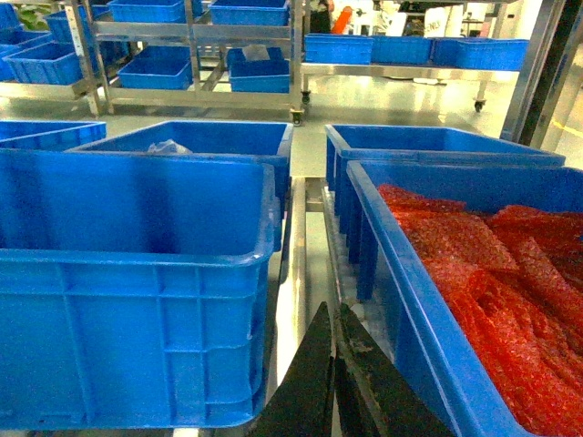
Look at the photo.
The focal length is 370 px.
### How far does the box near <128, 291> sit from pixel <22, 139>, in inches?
approx 26.1 inches

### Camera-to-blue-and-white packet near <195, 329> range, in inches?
There isn't a blue-and-white packet in this view.

